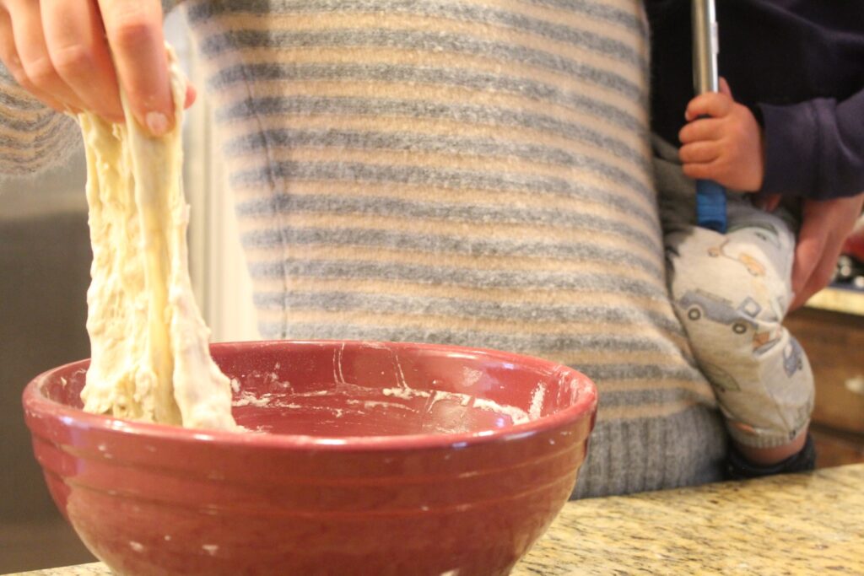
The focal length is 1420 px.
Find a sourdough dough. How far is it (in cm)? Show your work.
Pixel: (146, 282)
Edge pixels: (125, 104), (162, 422)
Span in pixels = sqrt((162 - 125)^2 + (422 - 104)^2) = 320 px
True span ≈ 17.0 cm
Distance = focal length * true span / span in pixels = 1420 * 17.0 / 320 = 75.4 cm
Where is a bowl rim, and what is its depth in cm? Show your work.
Pixel: (320, 443)
Edge pixels: (26, 412), (596, 404)
Span in pixels = sqrt((596 - 26)^2 + (412 - 404)^2) = 570 px
True span ≈ 26.3 cm
Distance = focal length * true span / span in pixels = 1420 * 26.3 / 570 = 65.5 cm
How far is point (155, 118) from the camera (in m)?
0.734
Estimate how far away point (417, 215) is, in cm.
105.4
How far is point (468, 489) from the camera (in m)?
0.662
